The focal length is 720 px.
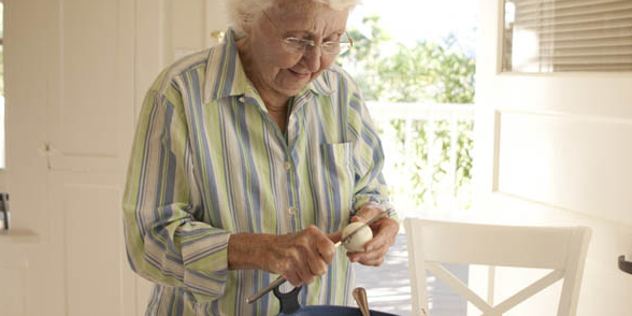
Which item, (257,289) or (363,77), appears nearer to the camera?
(257,289)

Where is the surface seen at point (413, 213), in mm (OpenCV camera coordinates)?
(759, 432, 5576)

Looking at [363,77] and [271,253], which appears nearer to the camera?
[271,253]

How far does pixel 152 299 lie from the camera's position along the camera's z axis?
1560 millimetres

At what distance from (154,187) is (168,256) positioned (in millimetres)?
133

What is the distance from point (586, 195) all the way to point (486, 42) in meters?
0.75

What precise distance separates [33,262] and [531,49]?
83.2 inches

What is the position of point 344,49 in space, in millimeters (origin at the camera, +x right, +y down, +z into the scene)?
(61, -228, 1522)

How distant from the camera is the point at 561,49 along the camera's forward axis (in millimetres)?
2155

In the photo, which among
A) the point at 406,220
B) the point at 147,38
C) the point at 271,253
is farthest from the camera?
the point at 147,38

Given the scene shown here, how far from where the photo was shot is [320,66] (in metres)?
1.42

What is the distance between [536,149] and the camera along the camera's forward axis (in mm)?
2236

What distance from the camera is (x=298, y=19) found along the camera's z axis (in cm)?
136

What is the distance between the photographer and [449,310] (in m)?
4.19

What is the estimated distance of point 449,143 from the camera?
18.0ft

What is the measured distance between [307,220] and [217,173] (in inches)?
8.6

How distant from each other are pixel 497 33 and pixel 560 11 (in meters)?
0.32

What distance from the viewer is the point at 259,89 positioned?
4.94 feet

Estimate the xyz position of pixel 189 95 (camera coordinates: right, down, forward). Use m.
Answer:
(-0.24, -0.12, 1.39)

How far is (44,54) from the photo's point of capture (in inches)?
115

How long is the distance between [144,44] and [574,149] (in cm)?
167

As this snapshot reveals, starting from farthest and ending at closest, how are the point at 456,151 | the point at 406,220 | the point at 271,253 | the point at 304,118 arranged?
the point at 456,151, the point at 406,220, the point at 304,118, the point at 271,253

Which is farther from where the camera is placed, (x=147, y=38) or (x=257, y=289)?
(x=147, y=38)
